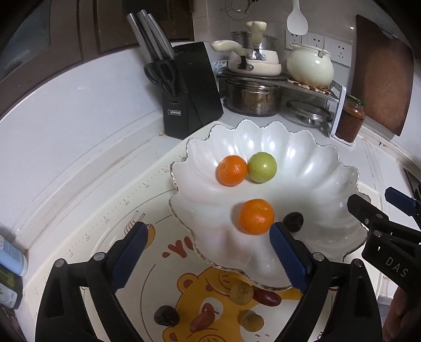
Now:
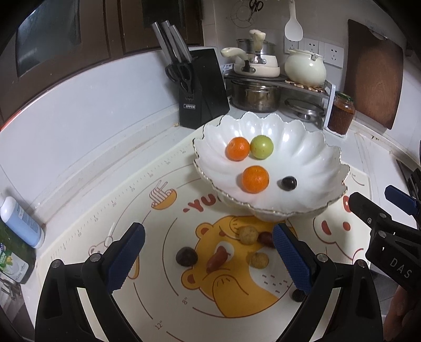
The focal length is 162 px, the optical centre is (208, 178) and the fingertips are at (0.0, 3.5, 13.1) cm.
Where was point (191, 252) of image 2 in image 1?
[171, 313]
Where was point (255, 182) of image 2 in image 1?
[253, 224]
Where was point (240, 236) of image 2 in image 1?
[231, 293]
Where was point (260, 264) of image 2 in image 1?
[253, 328]
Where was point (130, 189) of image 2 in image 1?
[104, 220]
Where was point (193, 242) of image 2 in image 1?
[174, 298]
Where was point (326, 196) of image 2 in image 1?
[339, 237]
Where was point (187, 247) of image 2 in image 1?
[166, 306]
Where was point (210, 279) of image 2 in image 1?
[195, 338]
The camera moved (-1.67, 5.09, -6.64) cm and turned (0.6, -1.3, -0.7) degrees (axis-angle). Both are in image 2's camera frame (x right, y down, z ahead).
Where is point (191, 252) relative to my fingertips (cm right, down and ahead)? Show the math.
Match in image 1: (171, 313)
Lens distortion: too large to triangulate
Depth by eye ≈ 18.6 cm
Right of the camera ≈ -2.1 cm
Down from the camera ≈ 9.2 cm
Offset = (right, down, depth) - fingertips = (-2.1, 9.2, 18.6) - (0.0, 3.5, 13.1) = (-2.1, 5.7, 5.5) cm
Would closing now pinch that exact spot? no
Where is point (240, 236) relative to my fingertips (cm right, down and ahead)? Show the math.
Match in image 1: (231, 293)
Lens distortion: too large to triangulate
Depth by eye ≈ 20.4 cm
Right of the camera ≈ 4.3 cm
Down from the camera ≈ 7.8 cm
Offset = (right, down, depth) - fingertips = (4.3, 7.8, 20.4) - (0.0, 3.5, 13.1) = (4.3, 4.3, 7.3) cm
Would closing now pinch that exact spot? no
